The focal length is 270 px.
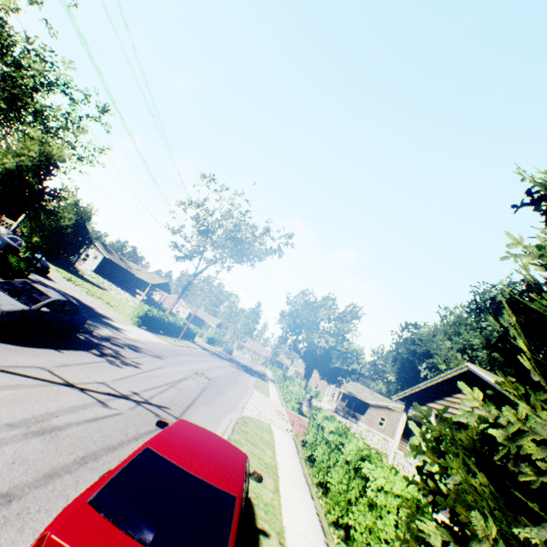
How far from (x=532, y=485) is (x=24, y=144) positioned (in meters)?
24.8

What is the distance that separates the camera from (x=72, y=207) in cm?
1706

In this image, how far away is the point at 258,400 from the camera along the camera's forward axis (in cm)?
2105

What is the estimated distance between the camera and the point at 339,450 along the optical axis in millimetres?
9398

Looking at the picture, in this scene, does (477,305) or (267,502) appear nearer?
(267,502)

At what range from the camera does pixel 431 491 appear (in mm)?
4855

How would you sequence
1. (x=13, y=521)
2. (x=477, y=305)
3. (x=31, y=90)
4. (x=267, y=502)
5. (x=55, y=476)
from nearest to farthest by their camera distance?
(x=13, y=521) < (x=55, y=476) < (x=267, y=502) < (x=31, y=90) < (x=477, y=305)

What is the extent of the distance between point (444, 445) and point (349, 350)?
27776mm

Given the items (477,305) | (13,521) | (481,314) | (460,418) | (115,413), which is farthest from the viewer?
(477,305)

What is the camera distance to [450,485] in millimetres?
4727

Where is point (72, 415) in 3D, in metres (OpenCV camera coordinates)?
(-4.60, 3.25, 6.25)

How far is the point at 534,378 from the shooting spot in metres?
3.95

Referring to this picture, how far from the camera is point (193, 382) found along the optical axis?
15.9m

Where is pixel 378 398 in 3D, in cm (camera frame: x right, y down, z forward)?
(1847, 2209, 4825)

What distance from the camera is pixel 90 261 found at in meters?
46.9

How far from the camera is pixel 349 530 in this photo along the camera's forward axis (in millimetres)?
7152

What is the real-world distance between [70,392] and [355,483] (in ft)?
27.5

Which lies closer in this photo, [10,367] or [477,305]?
[10,367]

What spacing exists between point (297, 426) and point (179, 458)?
18.1 metres

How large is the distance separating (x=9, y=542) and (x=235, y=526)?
263 cm

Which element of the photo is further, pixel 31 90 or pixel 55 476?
pixel 31 90

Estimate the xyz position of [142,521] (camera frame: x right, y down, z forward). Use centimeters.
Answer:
(-125, 237, 262)

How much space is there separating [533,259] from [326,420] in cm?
960
